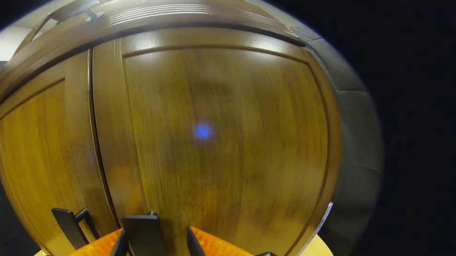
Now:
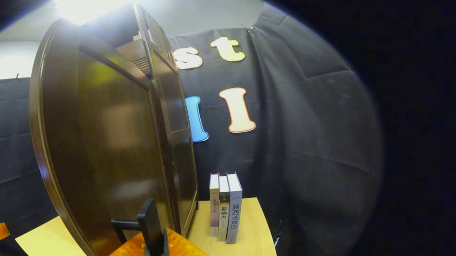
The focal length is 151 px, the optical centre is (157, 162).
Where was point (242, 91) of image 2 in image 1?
hidden
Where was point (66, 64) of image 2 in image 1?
moved
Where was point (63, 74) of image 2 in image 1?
moved
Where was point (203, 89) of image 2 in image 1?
hidden
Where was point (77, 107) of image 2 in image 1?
moved
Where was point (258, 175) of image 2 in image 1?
hidden
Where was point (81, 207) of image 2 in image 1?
on the gripper
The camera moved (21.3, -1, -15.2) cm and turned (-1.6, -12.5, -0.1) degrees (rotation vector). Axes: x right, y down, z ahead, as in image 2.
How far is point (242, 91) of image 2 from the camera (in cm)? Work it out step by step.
In image 1: hidden, so can't triangulate
Depth ≈ 71.5 cm
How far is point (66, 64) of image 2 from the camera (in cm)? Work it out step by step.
In image 1: it moved, so can't triangulate
Depth ≈ 8.7 cm
